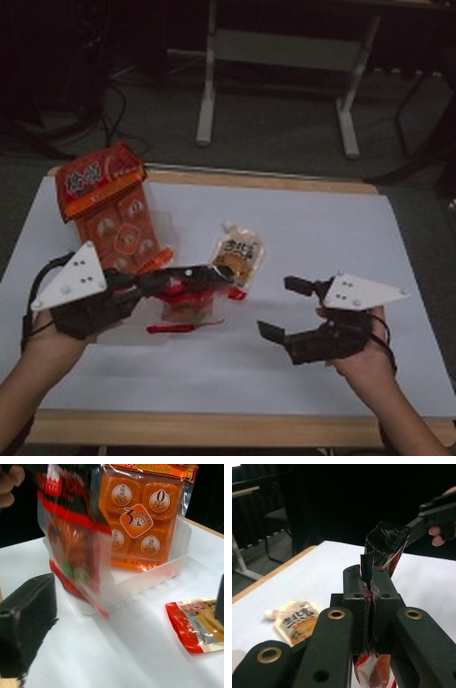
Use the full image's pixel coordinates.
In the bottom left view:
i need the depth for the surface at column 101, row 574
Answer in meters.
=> 0.167 m.
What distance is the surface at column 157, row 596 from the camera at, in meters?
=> 0.350 m.
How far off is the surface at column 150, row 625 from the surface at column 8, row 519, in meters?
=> 1.175 m.
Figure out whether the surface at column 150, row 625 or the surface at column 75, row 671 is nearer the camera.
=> The surface at column 75, row 671.
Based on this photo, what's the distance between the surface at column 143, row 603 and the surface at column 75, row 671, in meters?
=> 0.149 m.
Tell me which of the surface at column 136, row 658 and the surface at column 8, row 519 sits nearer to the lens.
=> The surface at column 136, row 658.
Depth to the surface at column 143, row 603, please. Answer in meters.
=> 0.340 m.
